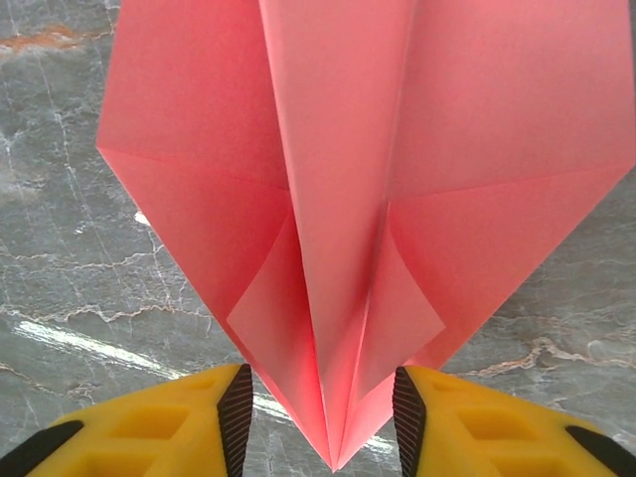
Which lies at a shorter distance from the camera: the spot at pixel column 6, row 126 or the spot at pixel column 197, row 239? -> the spot at pixel column 197, row 239
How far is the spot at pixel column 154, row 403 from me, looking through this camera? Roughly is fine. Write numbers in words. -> three inches
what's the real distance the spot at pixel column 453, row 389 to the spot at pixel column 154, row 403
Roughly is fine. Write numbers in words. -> two inches
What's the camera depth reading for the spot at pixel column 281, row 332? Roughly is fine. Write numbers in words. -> four inches
